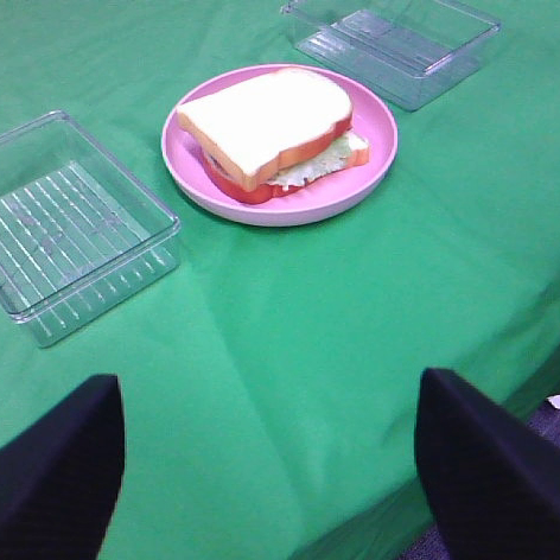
<question>Current distance from fingertips to the green cloth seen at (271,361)?</question>
<answer>11in</answer>
<question>Compute the left/right, up/down and forward/back components of the move to the bread slice seen at (271,121), in the hand frame.</question>
<answer>right by 0in, up by 0in and forward by 16in</answer>
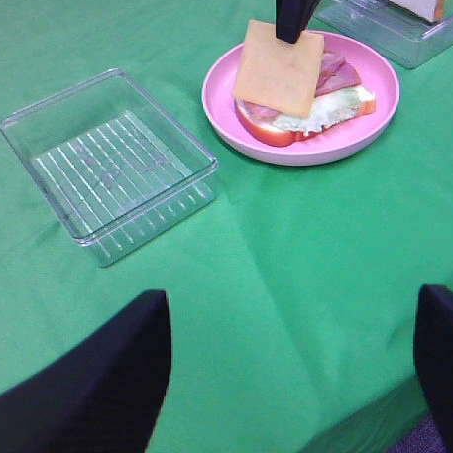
<question>Current distance from fingertips to the bread slice seen at (342,105)?</question>
<answer>16in</answer>
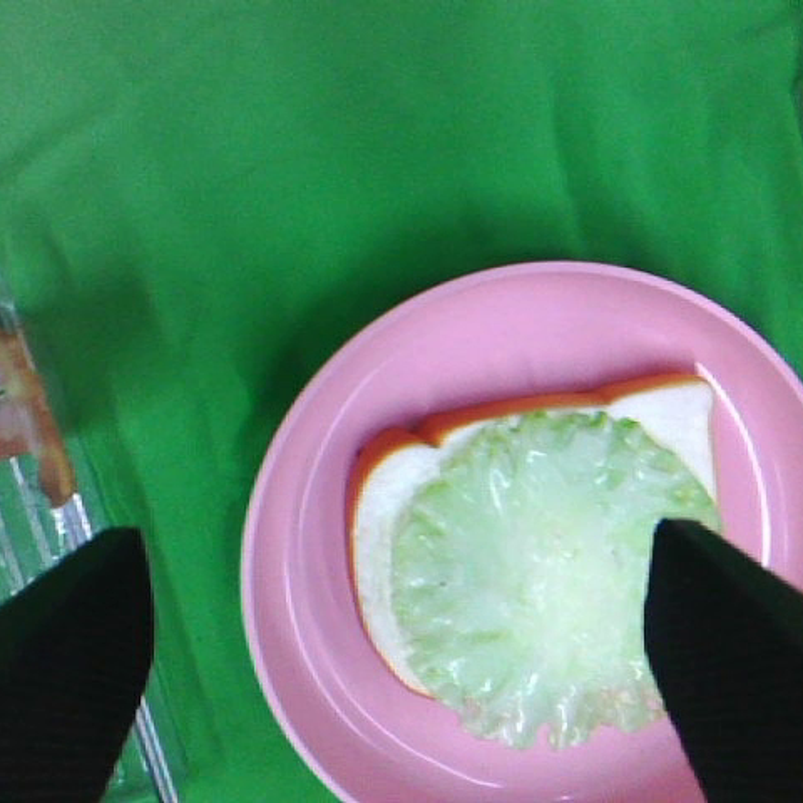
<question>Current distance from fingertips to the green cloth seen at (208,184)?</question>
<answer>8in</answer>
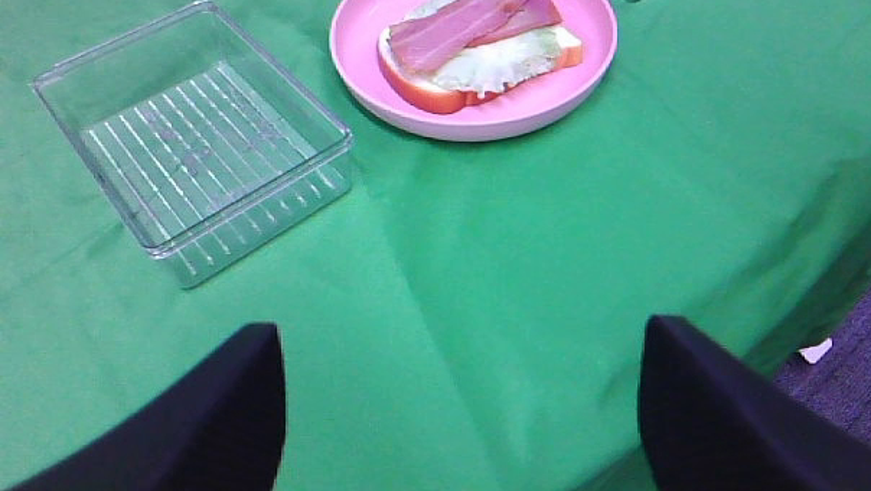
<question>Current distance from fingertips to the bacon strip seen at (424,44)?</question>
<answer>16in</answer>
